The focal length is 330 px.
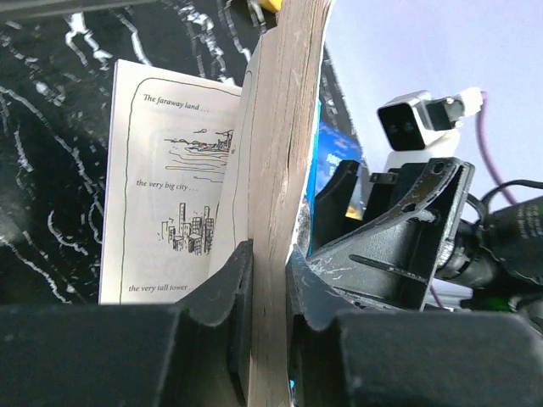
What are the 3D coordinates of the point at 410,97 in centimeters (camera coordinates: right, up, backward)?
(10.8, 8.6, -25.8)

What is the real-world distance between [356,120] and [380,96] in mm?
63

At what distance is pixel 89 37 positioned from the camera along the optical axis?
0.259 m

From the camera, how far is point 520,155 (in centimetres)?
56.6

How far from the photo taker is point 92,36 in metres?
0.261

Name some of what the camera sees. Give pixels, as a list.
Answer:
- open illustrated page (170, 187)

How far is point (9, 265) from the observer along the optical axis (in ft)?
0.697

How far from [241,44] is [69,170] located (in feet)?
0.825

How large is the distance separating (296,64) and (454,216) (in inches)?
5.40

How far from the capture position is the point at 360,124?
2.069ft

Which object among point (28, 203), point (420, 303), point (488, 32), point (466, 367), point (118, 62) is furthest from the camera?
point (488, 32)

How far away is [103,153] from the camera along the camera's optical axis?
0.262 meters

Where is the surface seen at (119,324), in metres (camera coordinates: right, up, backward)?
(-0.016, -0.012, -0.033)

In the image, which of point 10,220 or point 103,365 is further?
point 10,220

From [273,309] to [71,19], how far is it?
272mm

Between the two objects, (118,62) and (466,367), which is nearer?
(466,367)

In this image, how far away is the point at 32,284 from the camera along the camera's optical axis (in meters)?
0.221

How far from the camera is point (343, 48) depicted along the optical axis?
598 millimetres
